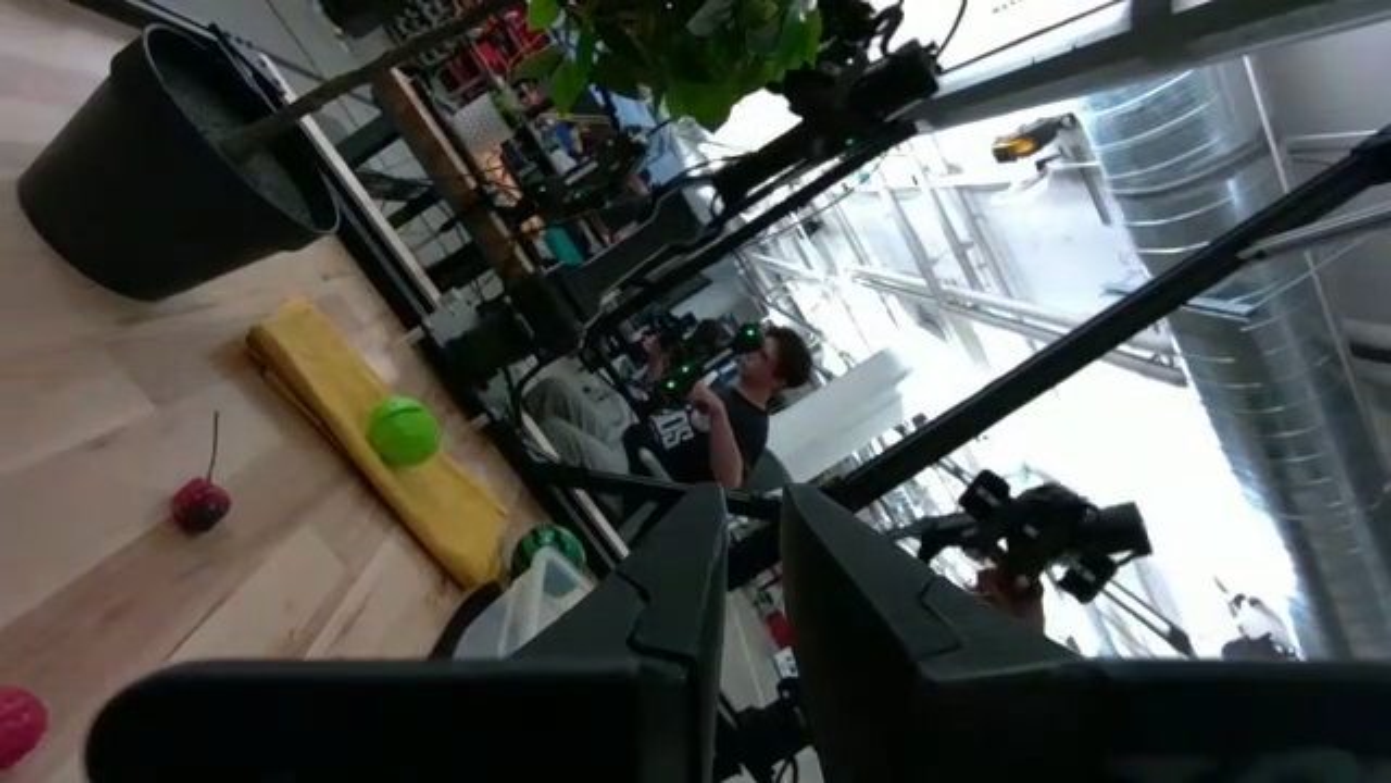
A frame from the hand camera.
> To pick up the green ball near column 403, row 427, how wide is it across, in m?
0.051 meters
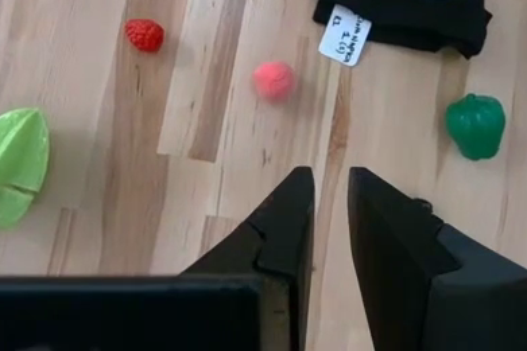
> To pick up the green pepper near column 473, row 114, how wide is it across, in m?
0.046 meters
